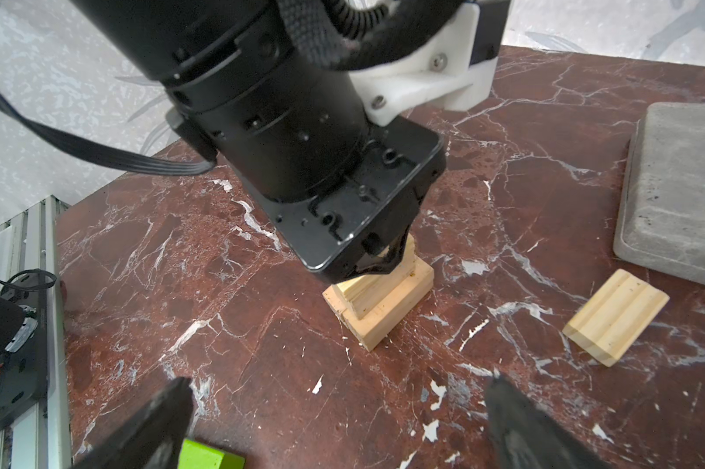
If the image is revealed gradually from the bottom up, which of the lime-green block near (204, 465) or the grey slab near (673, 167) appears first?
the lime-green block
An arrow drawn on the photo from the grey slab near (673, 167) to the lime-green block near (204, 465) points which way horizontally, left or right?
left
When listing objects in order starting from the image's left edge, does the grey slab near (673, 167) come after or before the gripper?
after
